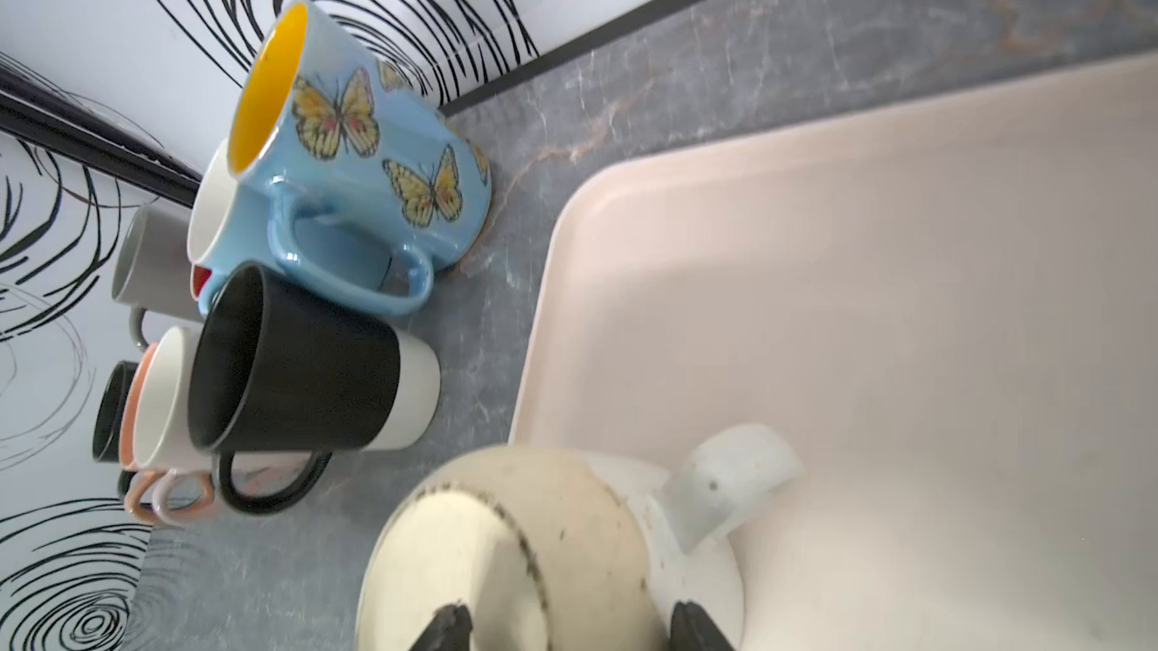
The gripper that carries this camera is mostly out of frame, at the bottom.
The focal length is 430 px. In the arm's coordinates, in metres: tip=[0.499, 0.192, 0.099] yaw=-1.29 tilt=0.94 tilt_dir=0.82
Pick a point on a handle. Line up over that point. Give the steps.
Handle: at (727, 482)
Going straight down, the gripper lands at: (564, 624)
Error right in the picture ≈ 0.032 m
Error up in the picture ≈ 0.028 m
Picture right, in the arm's axes = (cos(yaw), sin(yaw)) = (cos(-1.29), sin(-1.29)) = (0.277, -0.961)
Picture up, in the arm's axes = (-sin(yaw), cos(yaw)) = (0.961, 0.277)
Move = error right × picture right + error up × picture up = 0.032 × (0.277, -0.961) + 0.028 × (0.961, 0.277) = (0.036, -0.023) m
Goal = tip + move = (0.499, 0.192) + (0.036, -0.023) = (0.535, 0.169) m
Distance to move = √(0.036² + (-0.023)²) = 0.043 m
Lined up before the move (within 0.02 m)? 0.043 ≥ 0.02, so no
